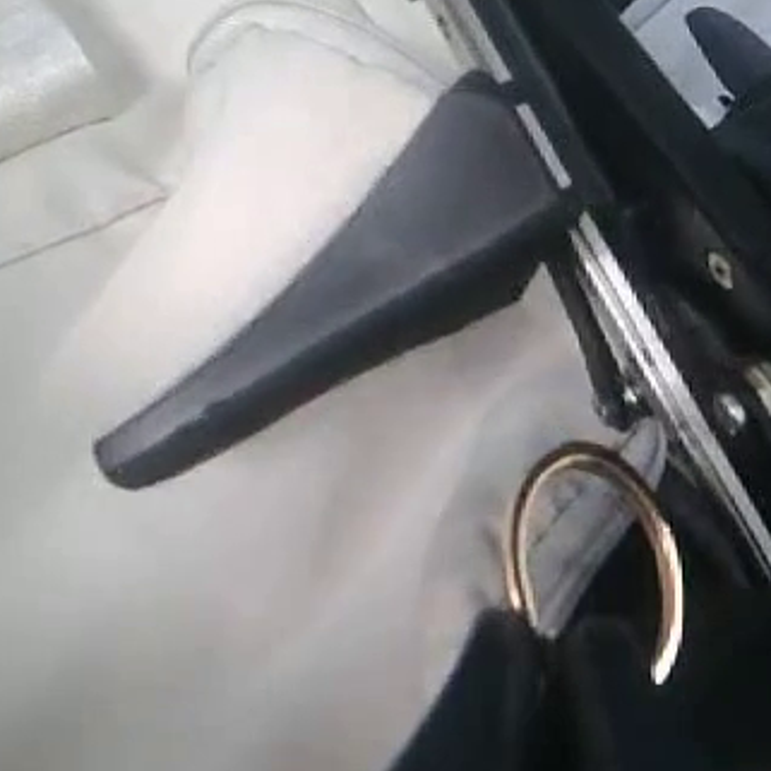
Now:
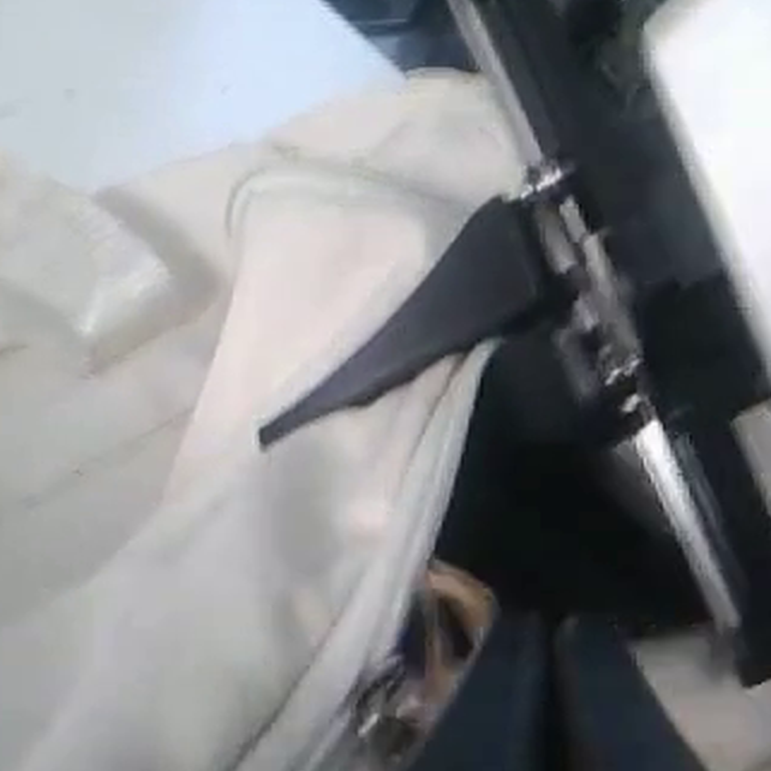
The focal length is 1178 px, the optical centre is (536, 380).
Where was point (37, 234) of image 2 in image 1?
out of view
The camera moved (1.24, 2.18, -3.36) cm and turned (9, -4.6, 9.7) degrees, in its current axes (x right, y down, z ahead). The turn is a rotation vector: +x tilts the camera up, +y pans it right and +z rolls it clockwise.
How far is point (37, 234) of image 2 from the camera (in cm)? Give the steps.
Match in image 1: out of view, so can't triangulate
Depth ≈ 44.3 cm
